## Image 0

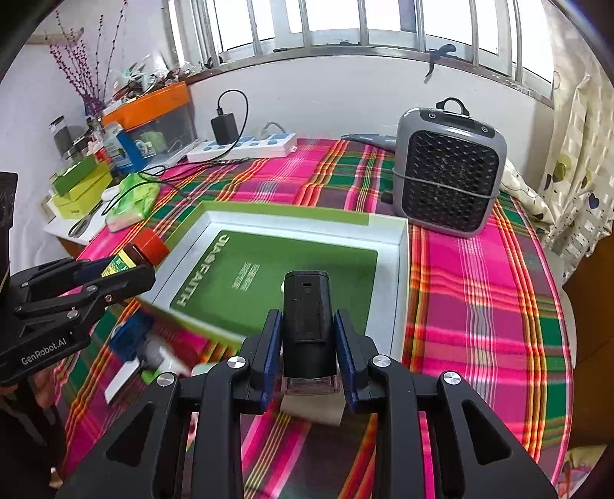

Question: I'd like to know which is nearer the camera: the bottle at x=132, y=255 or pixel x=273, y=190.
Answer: bottle at x=132, y=255

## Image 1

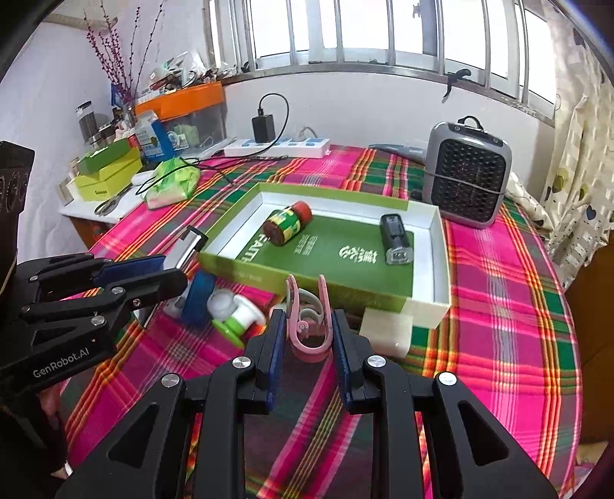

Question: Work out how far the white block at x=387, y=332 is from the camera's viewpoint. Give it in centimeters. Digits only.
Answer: 16.0

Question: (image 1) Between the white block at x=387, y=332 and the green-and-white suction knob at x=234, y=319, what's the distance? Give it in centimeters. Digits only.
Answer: 11.6

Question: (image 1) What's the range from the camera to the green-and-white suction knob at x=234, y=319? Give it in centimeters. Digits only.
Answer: 17.2

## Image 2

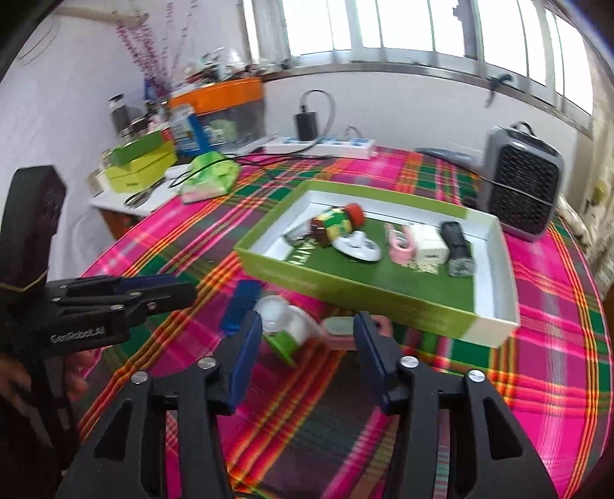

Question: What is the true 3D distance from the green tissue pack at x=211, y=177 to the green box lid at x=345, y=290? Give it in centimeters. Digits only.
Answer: 30.9

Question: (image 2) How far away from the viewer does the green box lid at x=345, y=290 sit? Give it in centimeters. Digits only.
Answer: 16.8

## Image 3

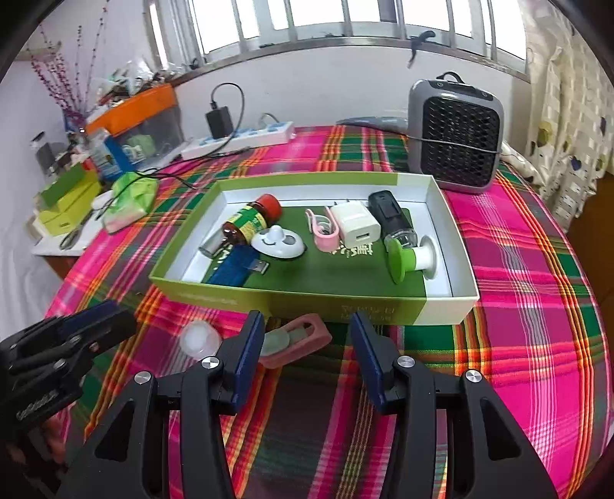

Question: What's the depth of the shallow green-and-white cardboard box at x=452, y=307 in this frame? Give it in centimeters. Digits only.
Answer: 12.2

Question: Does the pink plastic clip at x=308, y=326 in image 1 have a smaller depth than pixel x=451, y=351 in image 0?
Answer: Yep

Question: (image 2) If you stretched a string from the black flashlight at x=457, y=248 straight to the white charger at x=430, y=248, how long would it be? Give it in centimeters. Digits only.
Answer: 3.0

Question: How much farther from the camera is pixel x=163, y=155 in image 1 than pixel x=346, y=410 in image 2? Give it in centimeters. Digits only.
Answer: 45.4

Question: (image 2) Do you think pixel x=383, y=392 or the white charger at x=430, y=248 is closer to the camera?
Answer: pixel x=383, y=392

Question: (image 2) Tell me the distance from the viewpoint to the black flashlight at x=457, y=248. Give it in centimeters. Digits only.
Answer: 19.0

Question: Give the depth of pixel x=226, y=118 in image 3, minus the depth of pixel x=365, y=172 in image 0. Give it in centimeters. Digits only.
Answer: 6.5

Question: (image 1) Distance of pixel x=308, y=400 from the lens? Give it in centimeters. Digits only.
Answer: 14.6

